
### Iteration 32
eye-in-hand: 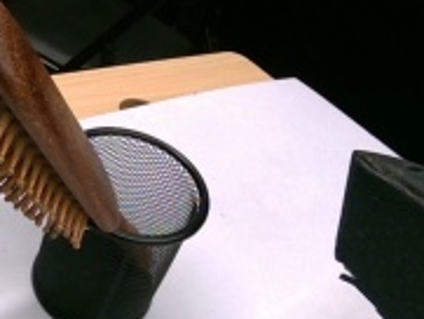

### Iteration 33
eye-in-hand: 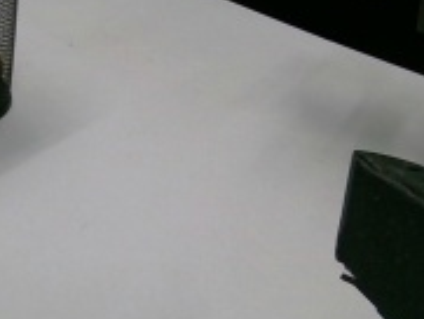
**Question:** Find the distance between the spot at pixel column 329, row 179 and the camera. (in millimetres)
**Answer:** Close to 381mm.

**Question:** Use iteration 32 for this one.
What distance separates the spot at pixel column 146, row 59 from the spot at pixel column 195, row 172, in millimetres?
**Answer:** That's roughly 749mm.

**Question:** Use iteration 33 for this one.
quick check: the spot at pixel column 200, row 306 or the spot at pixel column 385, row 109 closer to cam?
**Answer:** The spot at pixel column 200, row 306 is in front.

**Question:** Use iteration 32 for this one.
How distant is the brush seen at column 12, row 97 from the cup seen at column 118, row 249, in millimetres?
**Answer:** It comes to 129mm.

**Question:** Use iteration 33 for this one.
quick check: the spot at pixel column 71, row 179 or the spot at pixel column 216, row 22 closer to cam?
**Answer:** The spot at pixel column 71, row 179.

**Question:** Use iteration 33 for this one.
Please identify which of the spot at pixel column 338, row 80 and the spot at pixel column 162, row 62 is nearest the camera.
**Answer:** That's the spot at pixel column 162, row 62.

